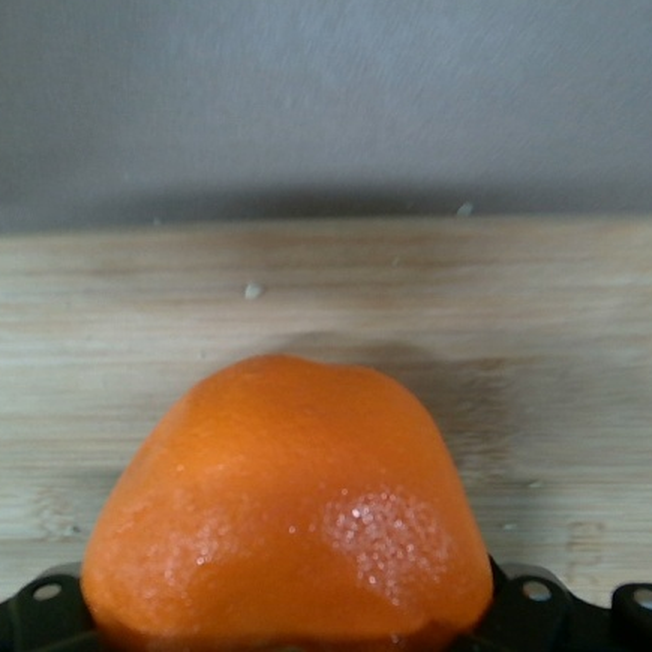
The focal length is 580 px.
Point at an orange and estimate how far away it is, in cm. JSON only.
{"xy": [288, 510], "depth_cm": 9.9}
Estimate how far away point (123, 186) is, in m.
0.157
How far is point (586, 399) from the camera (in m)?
0.153
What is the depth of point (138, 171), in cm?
15.6
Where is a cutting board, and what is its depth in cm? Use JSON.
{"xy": [23, 360], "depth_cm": 15.7}
